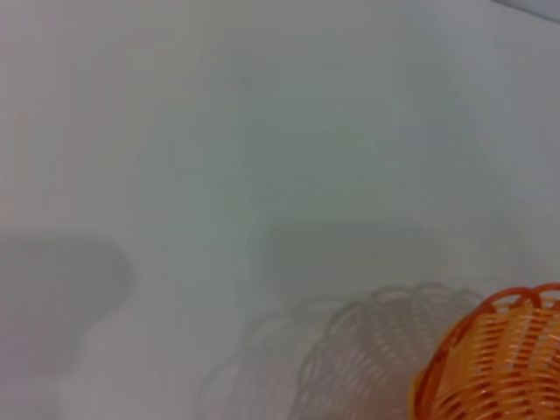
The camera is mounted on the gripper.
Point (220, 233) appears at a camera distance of 0.213 m.
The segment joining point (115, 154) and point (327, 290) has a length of 0.104 m.
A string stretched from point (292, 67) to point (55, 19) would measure 0.112 m.
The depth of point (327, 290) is 0.230 m.
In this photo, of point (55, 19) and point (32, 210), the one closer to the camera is point (32, 210).
